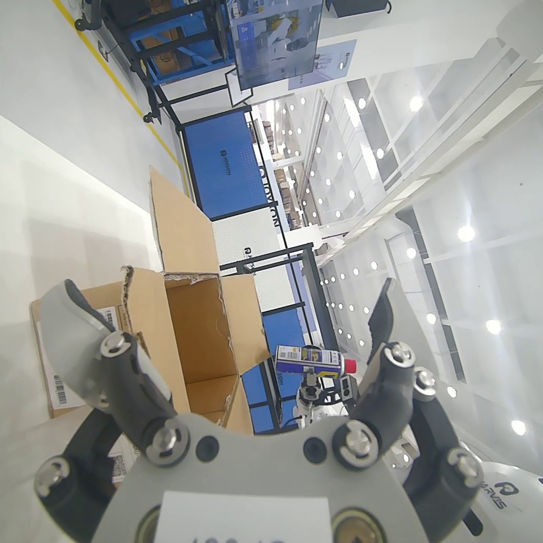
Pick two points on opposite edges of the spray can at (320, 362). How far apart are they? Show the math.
True size ≈ 19.8 cm
Endpoints: (275, 357), (355, 366)
Apparent size = √((355 − 275)² + (366 − 357)²) = 81 px
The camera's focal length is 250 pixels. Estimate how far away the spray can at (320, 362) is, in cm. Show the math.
Distance = focal length × true size ÷ apparent size = 250 × 19.8 ÷ 81 = 61.1 cm
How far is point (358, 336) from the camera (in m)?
7.338
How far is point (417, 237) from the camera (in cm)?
555.4
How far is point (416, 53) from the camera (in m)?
3.352
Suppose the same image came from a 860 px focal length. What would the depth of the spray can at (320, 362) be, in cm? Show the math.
Distance = focal length × true size ÷ apparent size = 860 × 19.8 ÷ 81 = 210.2 cm
